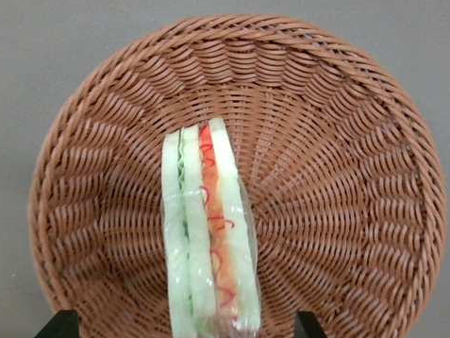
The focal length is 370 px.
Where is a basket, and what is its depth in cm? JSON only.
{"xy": [339, 163], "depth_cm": 28.7}
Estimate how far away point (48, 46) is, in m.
0.286
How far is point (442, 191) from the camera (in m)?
0.247
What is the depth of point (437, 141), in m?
0.300
